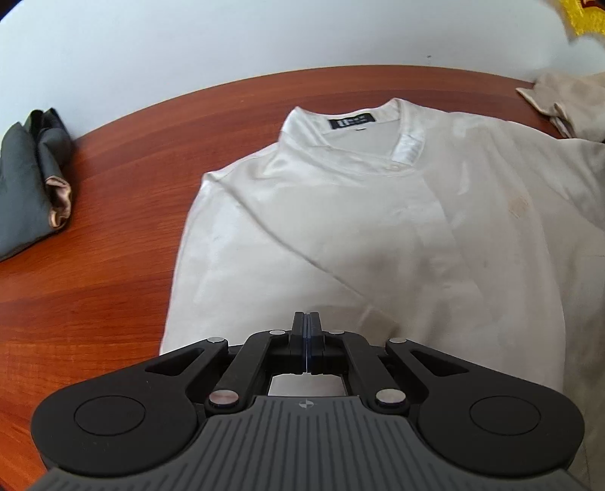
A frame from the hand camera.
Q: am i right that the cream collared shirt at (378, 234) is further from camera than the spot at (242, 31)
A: no
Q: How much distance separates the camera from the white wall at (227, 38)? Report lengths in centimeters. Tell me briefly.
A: It's 33.6 centimetres away.
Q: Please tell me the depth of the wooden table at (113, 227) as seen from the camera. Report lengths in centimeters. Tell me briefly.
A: About 25.4 centimetres.
